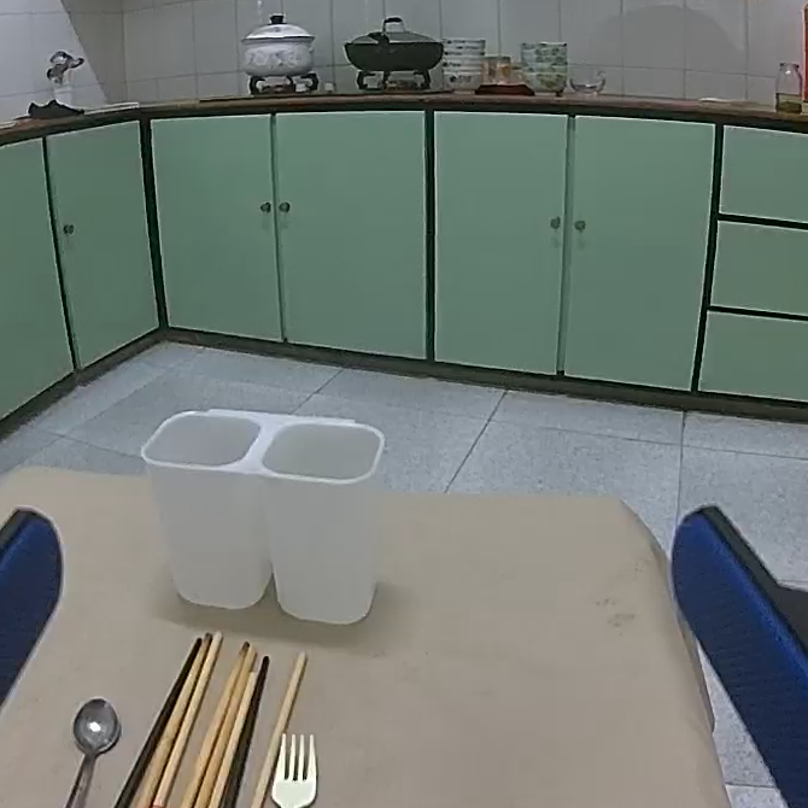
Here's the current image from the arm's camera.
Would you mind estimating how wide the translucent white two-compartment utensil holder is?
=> 14.4 cm
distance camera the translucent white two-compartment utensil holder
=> 44.4 cm
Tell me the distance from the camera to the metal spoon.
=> 36.7 cm
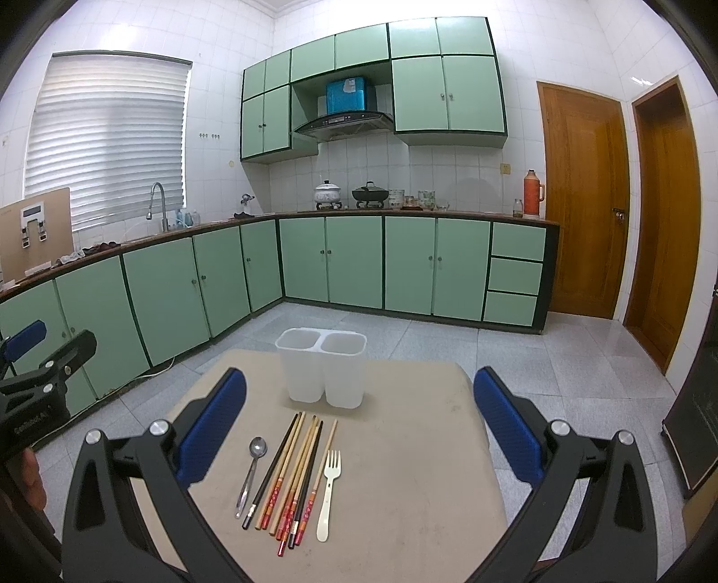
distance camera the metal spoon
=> 36.7 cm
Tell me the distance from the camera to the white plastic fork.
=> 34.0 cm
